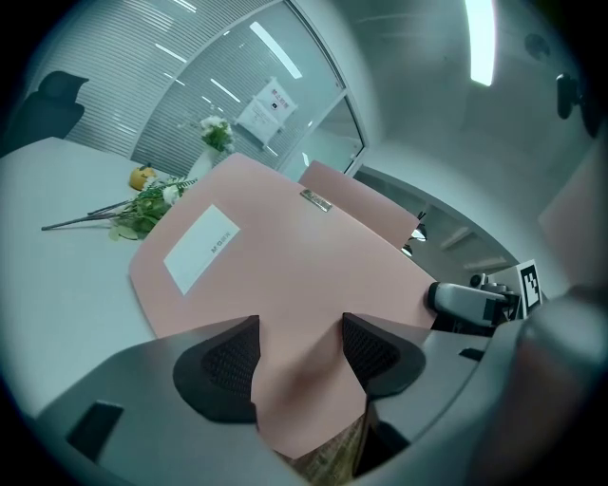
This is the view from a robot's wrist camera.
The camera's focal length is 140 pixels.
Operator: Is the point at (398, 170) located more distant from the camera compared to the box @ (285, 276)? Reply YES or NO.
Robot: YES
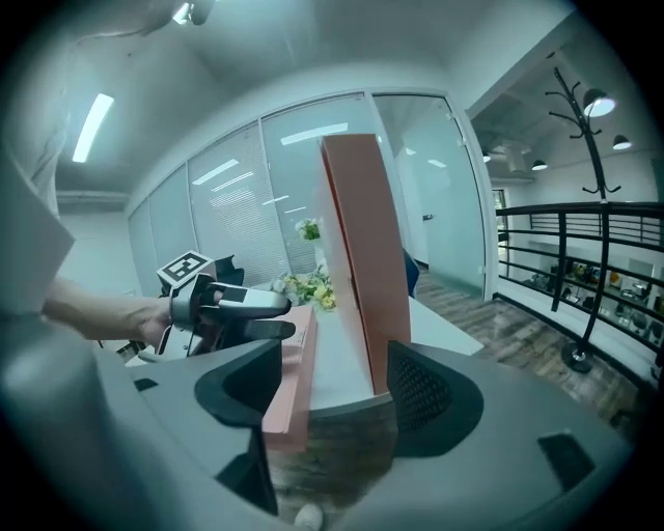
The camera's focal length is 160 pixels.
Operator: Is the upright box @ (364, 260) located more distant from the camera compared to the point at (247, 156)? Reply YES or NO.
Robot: NO
